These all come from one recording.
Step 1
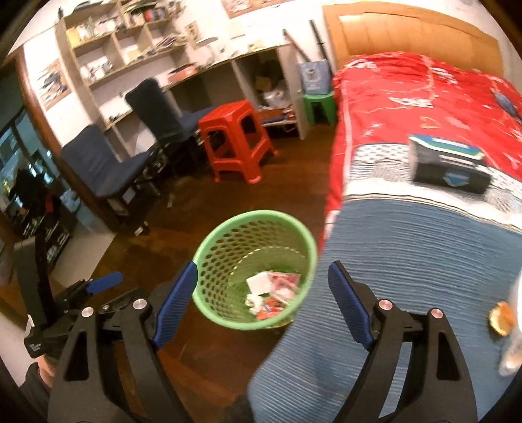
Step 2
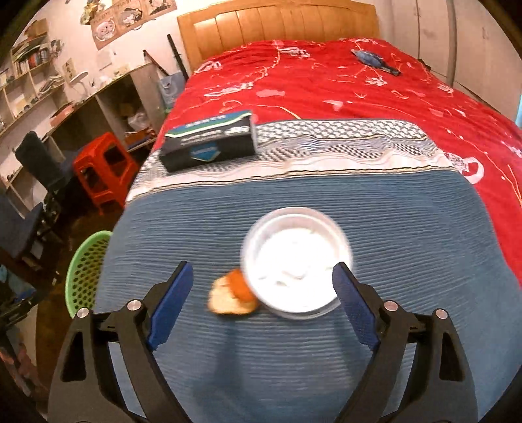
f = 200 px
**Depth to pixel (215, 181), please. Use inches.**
11.8

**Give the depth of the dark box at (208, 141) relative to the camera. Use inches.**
12.1

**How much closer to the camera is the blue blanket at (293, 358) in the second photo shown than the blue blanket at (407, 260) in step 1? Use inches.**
2.2

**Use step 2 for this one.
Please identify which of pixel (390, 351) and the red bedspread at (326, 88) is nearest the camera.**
pixel (390, 351)

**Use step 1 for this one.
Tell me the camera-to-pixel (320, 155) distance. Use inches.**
50.7

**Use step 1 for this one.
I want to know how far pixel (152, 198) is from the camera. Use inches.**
62.1

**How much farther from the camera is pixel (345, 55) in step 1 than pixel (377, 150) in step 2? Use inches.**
32.6

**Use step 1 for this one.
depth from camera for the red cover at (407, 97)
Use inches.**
20.3

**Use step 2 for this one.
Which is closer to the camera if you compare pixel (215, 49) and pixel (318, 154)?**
pixel (318, 154)

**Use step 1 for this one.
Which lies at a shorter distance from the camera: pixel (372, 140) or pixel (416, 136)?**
pixel (416, 136)

